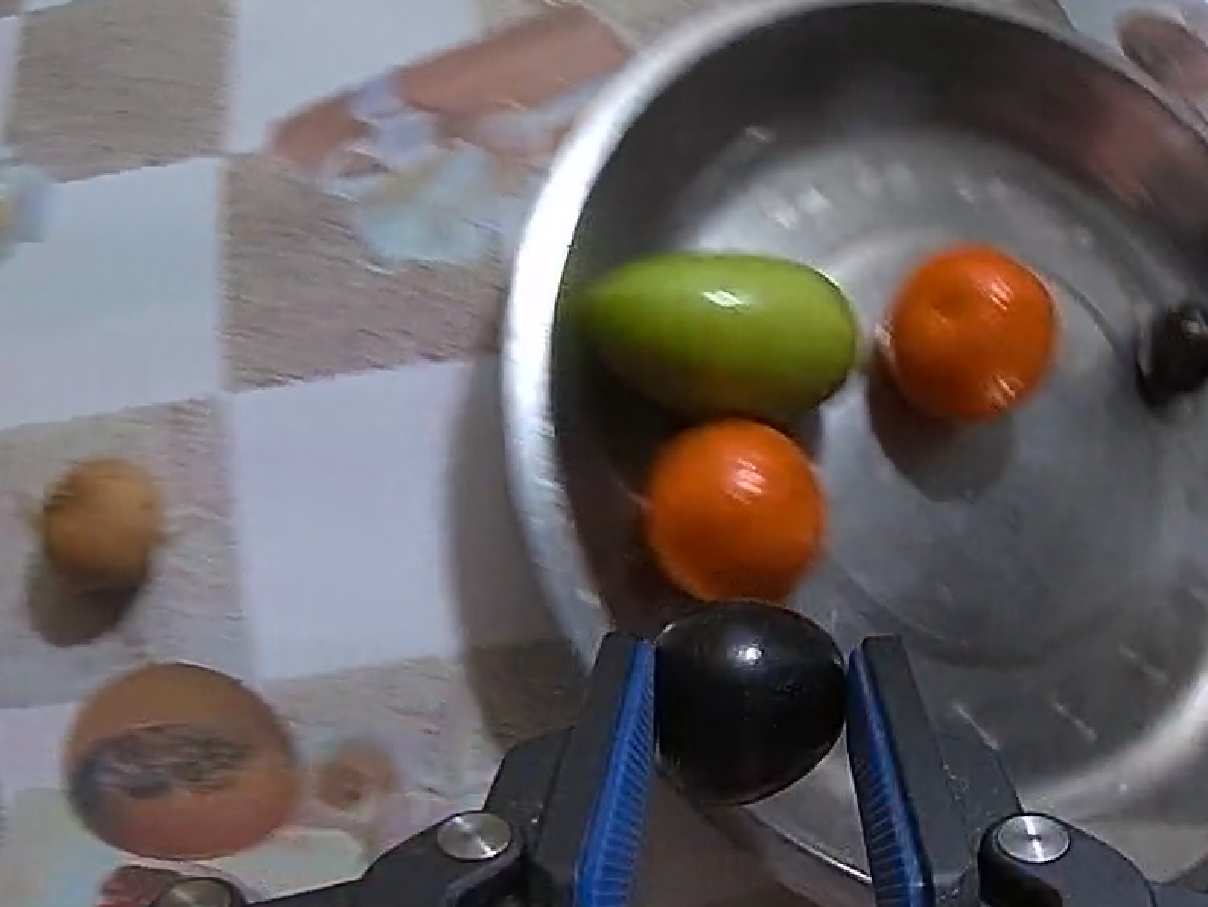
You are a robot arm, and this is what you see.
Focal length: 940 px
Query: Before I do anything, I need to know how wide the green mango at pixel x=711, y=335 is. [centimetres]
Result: 3.3 centimetres.
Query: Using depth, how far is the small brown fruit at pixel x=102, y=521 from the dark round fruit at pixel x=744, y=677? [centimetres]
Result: 12.6 centimetres.
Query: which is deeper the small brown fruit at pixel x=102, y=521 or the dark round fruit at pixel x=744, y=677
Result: The small brown fruit.
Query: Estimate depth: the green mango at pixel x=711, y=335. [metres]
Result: 0.182 metres.
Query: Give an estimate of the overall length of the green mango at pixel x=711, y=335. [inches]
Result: 2.2 inches.
